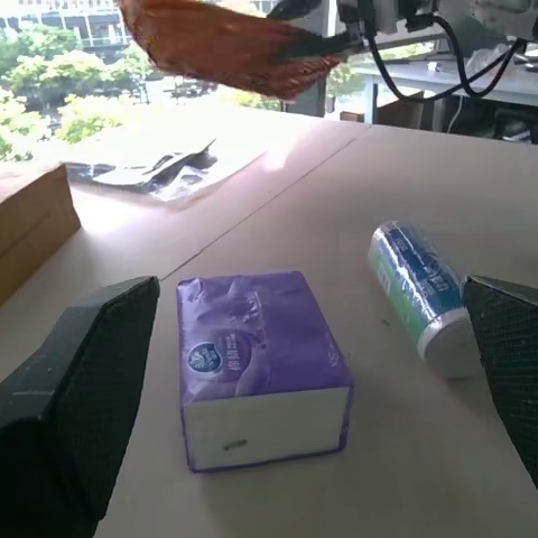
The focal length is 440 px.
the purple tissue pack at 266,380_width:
3 inches
